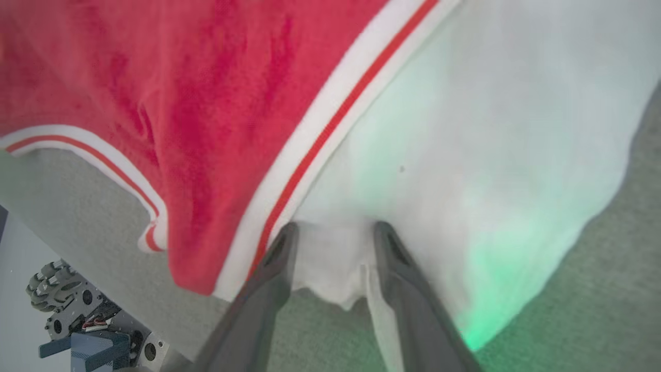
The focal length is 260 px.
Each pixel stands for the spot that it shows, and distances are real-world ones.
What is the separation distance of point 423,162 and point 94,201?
0.564 feet

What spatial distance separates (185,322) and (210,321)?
0.062 ft

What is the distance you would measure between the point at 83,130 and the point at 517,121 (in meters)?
0.206

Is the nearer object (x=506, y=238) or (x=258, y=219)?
(x=506, y=238)

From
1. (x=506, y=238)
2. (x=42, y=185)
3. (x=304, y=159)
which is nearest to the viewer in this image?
(x=506, y=238)

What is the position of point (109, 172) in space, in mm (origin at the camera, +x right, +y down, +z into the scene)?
(-118, -6, 135)

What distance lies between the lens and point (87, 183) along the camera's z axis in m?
0.141

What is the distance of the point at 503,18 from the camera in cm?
7.3

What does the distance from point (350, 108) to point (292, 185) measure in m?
0.037

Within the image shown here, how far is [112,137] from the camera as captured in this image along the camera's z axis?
13.2 cm

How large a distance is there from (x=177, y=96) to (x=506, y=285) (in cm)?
14.1

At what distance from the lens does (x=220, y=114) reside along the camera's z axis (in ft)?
0.350

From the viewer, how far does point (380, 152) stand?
0.300 ft

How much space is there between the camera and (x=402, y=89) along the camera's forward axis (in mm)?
87

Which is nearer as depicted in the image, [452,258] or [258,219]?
[452,258]

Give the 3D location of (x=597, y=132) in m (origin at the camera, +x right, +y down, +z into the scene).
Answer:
(0.076, -0.015, 0.069)

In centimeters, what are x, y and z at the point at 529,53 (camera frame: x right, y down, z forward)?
(5.9, -3.8, 7.2)

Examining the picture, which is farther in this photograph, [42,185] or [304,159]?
[42,185]

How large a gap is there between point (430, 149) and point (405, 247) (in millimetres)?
34

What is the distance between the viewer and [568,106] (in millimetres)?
70

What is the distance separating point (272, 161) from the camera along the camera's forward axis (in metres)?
0.102

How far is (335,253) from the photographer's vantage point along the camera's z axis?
100 mm

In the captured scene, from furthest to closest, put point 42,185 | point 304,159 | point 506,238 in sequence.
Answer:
point 42,185 → point 304,159 → point 506,238
